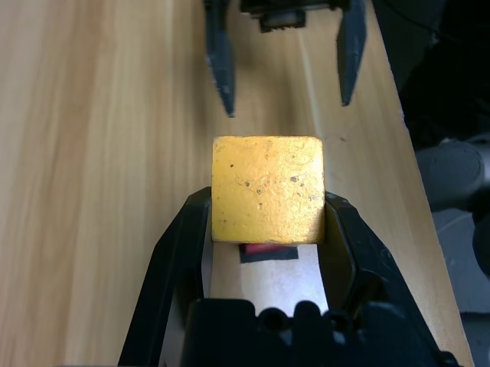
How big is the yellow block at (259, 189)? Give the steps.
True size ≈ 4.0 cm
Edges: (212, 189), (324, 189)
Size in pixels = 324 − 212 = 112 px
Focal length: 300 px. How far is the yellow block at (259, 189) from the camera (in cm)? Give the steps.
Depth = focal length × true size / size in pixels = 300 × 4.0 / 112 = 10.7 cm
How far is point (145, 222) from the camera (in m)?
0.268
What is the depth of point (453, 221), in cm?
102.0
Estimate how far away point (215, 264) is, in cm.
25.7
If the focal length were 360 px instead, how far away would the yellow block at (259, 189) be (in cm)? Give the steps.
Depth = focal length × true size / size in pixels = 360 × 4.0 / 112 = 12.9 cm
